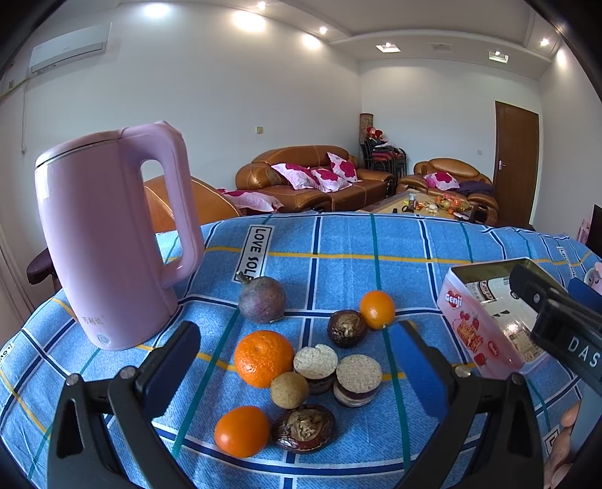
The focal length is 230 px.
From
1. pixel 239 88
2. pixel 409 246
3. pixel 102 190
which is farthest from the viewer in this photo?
pixel 239 88

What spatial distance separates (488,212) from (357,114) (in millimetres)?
2883

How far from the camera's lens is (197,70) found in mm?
1548

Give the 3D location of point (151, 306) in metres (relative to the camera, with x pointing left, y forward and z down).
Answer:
(0.151, 0.207, 0.052)

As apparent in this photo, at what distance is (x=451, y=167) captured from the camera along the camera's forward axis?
279.4cm

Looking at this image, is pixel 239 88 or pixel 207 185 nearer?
pixel 207 185

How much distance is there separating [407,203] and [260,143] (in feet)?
5.690

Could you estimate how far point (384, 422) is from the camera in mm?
124

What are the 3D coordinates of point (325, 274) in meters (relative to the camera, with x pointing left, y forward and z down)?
(-0.037, 0.271, 0.020)

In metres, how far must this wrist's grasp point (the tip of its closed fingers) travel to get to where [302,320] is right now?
0.104

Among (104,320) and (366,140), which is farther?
(366,140)

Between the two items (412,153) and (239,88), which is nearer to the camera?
(239,88)

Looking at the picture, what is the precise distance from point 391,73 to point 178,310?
15.878 feet

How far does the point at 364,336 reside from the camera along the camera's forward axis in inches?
7.64

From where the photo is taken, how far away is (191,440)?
11.1 centimetres

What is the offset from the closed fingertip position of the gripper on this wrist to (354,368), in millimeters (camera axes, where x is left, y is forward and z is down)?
(-42, 14, 43)

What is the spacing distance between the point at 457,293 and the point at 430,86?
14.707 feet

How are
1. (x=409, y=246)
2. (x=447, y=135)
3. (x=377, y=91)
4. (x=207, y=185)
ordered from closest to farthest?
1. (x=409, y=246)
2. (x=207, y=185)
3. (x=447, y=135)
4. (x=377, y=91)

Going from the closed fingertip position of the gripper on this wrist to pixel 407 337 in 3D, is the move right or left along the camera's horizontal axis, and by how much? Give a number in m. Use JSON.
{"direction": "right", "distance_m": 0.049}

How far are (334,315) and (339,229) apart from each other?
5.48 inches

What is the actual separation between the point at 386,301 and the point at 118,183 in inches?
10.74

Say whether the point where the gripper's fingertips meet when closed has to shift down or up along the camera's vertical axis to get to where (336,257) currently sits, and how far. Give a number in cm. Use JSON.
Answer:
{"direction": "up", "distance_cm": 3.5}

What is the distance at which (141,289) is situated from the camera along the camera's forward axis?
194 mm

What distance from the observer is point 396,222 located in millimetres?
308

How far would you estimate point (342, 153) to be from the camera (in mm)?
3157

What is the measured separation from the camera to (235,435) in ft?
0.345

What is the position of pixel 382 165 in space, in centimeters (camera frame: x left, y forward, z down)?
(-145.2, 338.8, -151.2)
